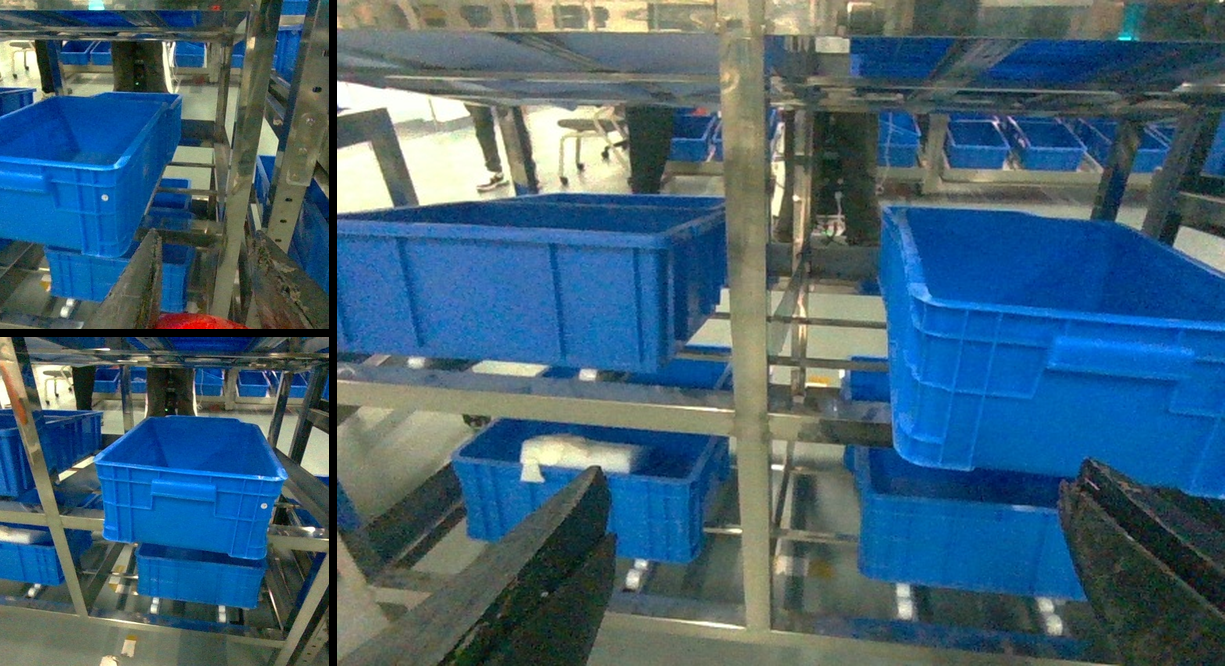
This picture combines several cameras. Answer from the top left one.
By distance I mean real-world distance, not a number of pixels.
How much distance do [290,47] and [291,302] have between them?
106.5cm

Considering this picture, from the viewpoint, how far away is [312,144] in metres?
0.492

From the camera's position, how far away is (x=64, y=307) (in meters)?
0.927

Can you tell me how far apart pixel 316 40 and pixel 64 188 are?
15.85 inches

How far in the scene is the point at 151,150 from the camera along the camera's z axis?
643 millimetres

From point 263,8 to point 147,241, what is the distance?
1.242 ft

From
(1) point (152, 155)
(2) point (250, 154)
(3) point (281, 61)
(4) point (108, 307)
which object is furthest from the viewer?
(3) point (281, 61)

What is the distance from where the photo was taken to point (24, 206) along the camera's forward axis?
480 millimetres

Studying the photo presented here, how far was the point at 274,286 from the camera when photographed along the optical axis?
7.7 cm

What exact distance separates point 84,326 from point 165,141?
29.39 inches

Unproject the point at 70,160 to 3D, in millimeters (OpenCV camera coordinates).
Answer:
(-256, -10, 843)

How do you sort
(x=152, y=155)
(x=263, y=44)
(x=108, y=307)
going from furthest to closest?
(x=152, y=155), (x=263, y=44), (x=108, y=307)

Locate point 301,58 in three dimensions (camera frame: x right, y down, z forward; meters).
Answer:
(0.195, -0.153, 0.449)

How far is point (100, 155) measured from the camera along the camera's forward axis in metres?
0.885

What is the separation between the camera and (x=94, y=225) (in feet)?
1.558

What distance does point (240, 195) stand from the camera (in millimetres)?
532

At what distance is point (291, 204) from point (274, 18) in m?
0.322

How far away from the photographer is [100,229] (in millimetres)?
474

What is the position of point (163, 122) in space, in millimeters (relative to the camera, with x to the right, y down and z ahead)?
(-3, -100, 751)

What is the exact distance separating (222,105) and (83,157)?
601 mm

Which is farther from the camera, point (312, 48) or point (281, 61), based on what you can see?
point (281, 61)

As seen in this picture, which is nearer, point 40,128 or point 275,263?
point 275,263

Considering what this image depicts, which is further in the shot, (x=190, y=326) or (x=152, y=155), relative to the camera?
(x=152, y=155)
